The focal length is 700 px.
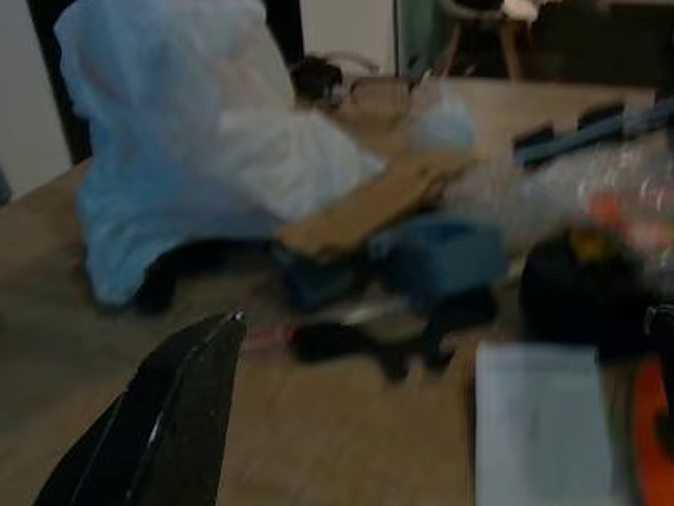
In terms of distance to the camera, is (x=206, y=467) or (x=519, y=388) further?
(x=519, y=388)

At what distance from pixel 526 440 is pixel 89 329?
8.82 inches

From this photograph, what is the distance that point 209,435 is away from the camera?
9.6cm

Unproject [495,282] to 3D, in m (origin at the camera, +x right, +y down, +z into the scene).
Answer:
(0.079, 0.015, 0.341)

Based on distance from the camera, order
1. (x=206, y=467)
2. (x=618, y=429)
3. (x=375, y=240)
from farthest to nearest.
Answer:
1. (x=375, y=240)
2. (x=618, y=429)
3. (x=206, y=467)

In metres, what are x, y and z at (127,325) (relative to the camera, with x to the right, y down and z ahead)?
(-0.105, 0.036, 0.363)

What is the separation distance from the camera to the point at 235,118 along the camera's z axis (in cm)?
35.9

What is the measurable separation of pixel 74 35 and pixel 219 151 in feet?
0.309

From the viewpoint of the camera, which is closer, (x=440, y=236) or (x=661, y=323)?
(x=661, y=323)

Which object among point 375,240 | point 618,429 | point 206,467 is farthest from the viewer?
point 375,240

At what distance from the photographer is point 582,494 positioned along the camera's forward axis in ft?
0.764

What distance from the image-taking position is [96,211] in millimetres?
385

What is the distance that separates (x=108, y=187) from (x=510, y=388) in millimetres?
237

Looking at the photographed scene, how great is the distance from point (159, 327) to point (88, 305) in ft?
0.167

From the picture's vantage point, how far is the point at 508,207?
0.346m

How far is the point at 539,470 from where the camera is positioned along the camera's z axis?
24.5 cm

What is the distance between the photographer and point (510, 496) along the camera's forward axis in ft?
0.780

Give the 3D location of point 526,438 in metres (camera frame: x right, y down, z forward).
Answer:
(0.071, 0.069, 0.257)

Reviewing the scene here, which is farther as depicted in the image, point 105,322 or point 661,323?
point 105,322

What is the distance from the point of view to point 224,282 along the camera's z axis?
0.394 meters

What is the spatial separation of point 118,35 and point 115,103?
0.116 feet

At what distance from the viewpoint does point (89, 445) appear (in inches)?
3.05

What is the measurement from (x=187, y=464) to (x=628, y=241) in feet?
0.791
